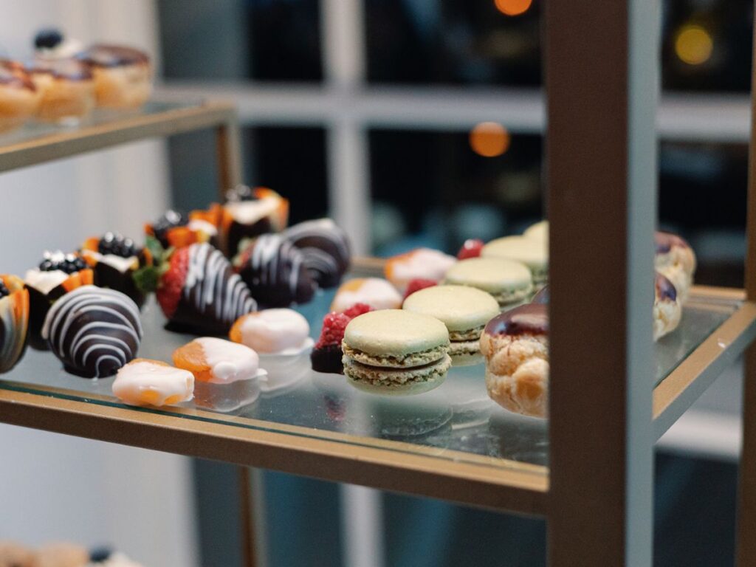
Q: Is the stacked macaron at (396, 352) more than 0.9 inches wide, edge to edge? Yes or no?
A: yes
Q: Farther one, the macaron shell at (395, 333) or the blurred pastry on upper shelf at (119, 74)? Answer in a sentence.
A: In this photo, of the macaron shell at (395, 333) and the blurred pastry on upper shelf at (119, 74), the more distant one is the blurred pastry on upper shelf.
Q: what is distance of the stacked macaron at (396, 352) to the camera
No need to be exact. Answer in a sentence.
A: From where the picture was taken, the stacked macaron at (396, 352) is about 24 inches away.
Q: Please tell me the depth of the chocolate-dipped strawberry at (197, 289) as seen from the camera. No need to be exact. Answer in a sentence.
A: The chocolate-dipped strawberry at (197, 289) sits 27 inches from the camera.
